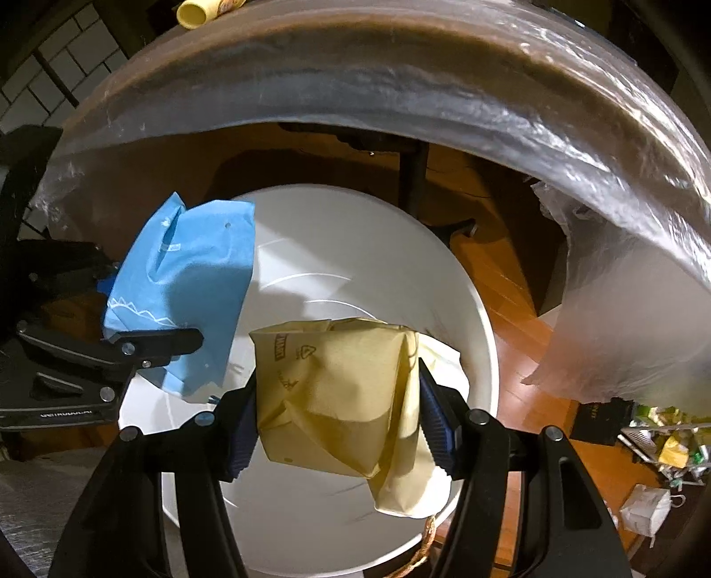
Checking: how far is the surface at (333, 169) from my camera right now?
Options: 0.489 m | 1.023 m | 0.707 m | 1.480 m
1.023 m
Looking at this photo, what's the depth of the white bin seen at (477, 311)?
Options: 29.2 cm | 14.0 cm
14.0 cm
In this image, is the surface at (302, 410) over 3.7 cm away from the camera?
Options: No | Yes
Yes
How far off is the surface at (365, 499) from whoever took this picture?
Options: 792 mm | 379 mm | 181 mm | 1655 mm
181 mm
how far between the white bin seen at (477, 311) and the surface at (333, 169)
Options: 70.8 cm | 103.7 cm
103.7 cm
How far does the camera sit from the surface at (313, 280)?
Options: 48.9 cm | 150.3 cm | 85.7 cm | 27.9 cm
27.9 cm
